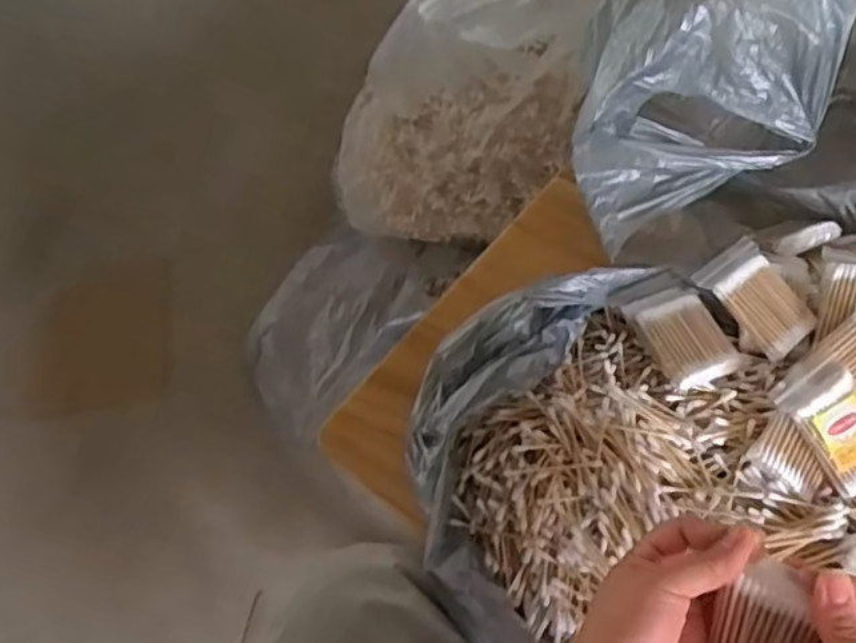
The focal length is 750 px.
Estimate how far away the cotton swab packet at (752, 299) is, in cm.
57.5
